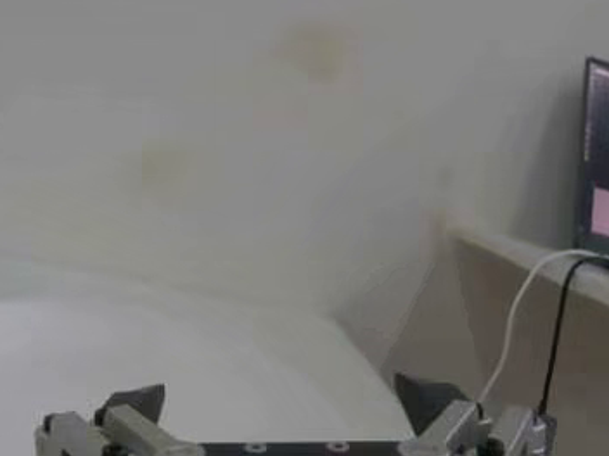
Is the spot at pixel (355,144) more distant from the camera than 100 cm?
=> Nope
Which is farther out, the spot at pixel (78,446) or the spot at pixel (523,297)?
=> The spot at pixel (523,297)
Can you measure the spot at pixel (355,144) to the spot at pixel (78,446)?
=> Around 61.3 cm
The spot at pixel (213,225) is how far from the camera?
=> Around 70.7 cm
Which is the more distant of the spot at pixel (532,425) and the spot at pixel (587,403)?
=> The spot at pixel (587,403)
